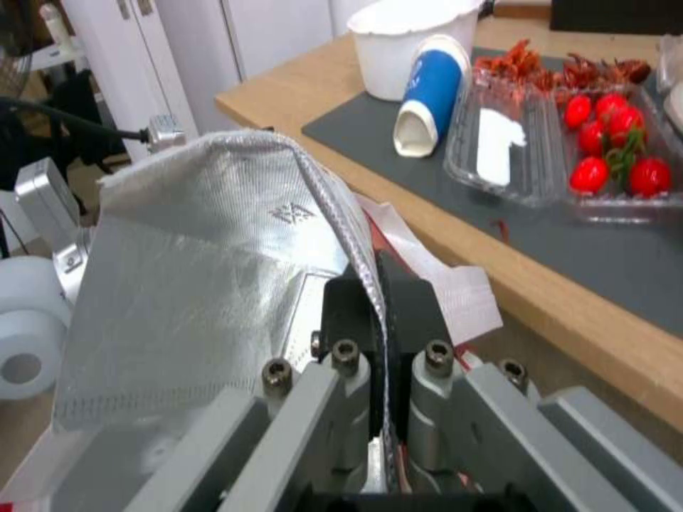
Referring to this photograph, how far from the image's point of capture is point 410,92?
1.389 feet

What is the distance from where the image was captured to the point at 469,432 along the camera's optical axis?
0.259 ft

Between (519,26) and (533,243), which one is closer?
(533,243)

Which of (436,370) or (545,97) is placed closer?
(436,370)

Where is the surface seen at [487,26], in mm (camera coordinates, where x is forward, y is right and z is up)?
(749, 318, 378)

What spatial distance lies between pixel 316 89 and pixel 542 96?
427 mm

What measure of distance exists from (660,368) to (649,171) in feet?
0.502

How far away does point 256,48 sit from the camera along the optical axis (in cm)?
115.4

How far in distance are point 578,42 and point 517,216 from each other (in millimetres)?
461

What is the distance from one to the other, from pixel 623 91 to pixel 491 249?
25.4 centimetres

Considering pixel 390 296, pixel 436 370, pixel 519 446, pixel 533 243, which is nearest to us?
pixel 519 446

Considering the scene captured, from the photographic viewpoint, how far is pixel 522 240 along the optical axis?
0.312 meters

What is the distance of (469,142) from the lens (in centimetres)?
36.5

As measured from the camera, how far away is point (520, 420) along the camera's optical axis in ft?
0.221

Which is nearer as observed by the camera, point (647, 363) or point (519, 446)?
point (519, 446)

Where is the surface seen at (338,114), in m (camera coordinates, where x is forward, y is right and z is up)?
(0.580, -0.007, 0.179)

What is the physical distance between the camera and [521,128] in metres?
0.393

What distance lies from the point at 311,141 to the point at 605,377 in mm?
425

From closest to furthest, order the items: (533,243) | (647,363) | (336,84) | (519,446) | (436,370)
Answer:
(519,446) < (436,370) < (647,363) < (533,243) < (336,84)

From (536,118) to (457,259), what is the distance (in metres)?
0.188

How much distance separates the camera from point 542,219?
322 millimetres

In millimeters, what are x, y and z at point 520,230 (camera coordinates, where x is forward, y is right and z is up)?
(320, 166, 18)

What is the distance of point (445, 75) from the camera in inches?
16.89
